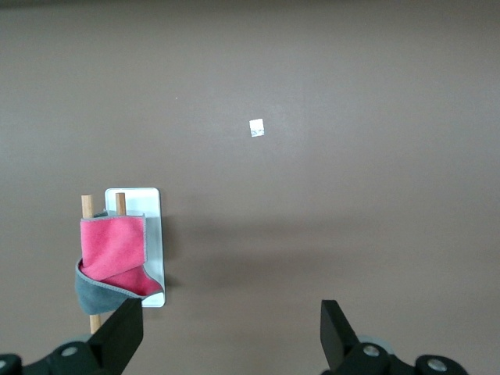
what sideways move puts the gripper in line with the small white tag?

1.6 centimetres to the right.

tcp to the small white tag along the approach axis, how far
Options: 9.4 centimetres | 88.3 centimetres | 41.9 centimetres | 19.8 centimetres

41.9 centimetres

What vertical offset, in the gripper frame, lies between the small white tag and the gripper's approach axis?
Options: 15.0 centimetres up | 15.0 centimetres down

15.0 centimetres up

